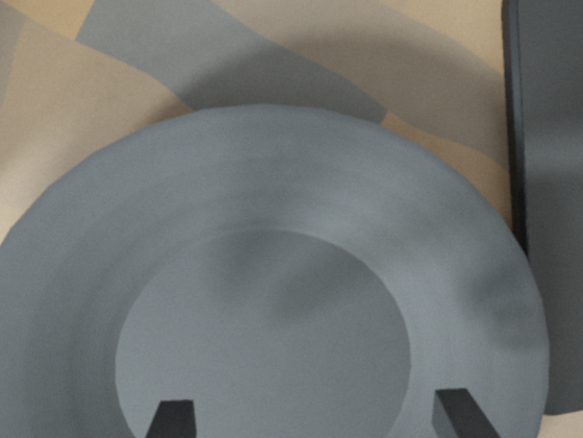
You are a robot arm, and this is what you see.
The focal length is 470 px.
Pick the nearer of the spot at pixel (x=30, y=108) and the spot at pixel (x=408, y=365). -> spot at pixel (x=30, y=108)
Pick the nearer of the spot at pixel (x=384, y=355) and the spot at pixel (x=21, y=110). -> spot at pixel (x=21, y=110)
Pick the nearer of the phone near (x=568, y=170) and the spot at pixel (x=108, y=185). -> spot at pixel (x=108, y=185)
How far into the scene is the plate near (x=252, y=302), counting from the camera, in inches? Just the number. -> 6.4
